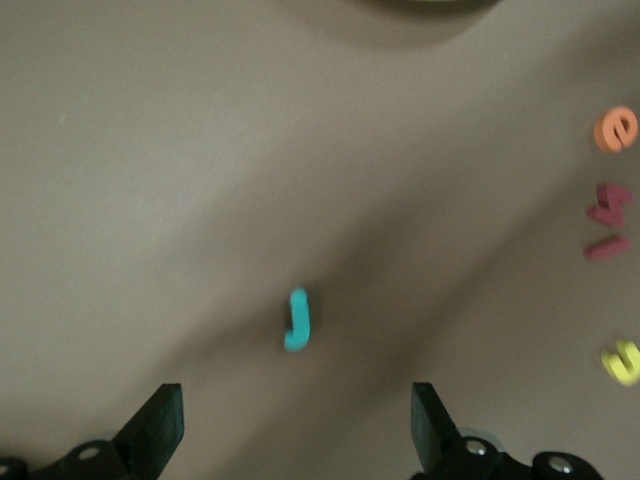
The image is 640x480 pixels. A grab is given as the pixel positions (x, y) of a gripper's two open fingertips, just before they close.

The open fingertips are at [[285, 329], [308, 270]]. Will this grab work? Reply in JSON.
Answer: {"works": false, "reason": "slips"}

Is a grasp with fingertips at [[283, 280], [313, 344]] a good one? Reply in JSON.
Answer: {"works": false, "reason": "slips"}

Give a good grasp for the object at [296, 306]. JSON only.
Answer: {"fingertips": [[261, 314], [334, 311]]}

